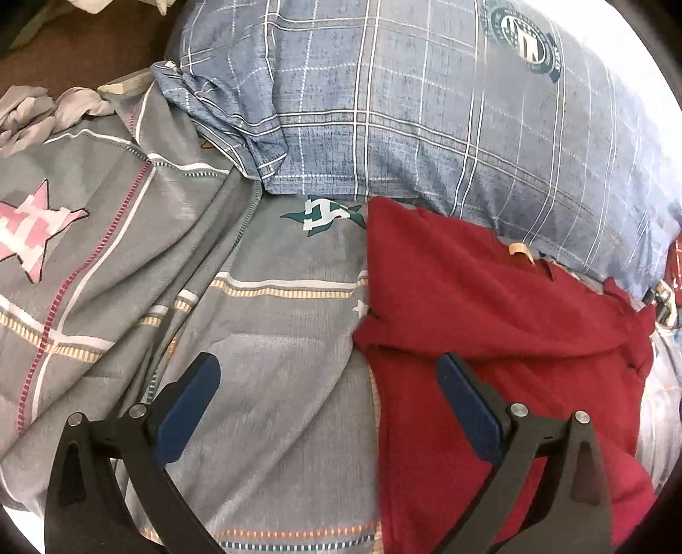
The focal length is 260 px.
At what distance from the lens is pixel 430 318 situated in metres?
0.17

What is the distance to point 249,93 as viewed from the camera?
0.25m

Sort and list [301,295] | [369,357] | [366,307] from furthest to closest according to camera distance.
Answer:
[301,295], [366,307], [369,357]

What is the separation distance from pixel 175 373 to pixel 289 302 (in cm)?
10.2

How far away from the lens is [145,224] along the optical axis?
169 millimetres

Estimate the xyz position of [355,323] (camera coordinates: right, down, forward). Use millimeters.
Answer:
(18, 32, 182)

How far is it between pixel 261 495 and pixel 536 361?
0.22 meters

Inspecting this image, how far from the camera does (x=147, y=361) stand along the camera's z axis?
0.14 meters

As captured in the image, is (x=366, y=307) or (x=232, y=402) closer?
(x=232, y=402)

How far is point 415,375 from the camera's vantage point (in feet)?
0.50

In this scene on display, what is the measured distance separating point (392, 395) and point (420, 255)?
11.7 cm

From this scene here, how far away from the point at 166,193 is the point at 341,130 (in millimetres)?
209

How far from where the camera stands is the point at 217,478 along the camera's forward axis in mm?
106

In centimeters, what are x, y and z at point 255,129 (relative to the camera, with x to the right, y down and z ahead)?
(-8.9, -17.8, 27.2)

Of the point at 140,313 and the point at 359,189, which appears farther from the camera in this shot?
the point at 359,189

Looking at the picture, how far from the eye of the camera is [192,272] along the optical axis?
0.20 meters

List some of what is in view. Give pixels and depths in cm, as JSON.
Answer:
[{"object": "blue checked pillow", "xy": [383, 127], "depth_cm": 27.1}, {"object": "soft red knitted garment", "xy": [489, 307], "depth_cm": 17.9}, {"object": "grey striped bedsheet", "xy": [273, 341], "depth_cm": 17.8}]

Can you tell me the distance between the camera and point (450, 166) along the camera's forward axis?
287 millimetres
